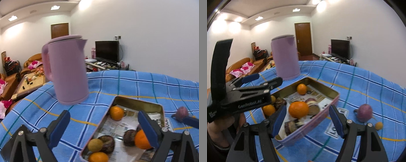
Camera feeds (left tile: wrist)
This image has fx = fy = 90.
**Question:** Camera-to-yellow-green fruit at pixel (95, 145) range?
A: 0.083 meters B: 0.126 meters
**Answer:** B

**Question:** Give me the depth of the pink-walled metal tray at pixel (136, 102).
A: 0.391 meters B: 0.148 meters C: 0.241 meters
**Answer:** C

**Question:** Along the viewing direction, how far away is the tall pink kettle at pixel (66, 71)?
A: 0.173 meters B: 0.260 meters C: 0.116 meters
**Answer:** B

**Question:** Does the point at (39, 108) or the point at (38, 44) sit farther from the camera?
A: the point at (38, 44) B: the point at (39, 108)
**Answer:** A

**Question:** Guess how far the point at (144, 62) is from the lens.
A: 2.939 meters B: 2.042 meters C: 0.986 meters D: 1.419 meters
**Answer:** D

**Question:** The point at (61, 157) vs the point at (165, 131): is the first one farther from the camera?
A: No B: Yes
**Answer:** B

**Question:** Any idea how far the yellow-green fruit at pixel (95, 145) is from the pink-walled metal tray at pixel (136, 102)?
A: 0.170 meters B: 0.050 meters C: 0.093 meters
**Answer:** A

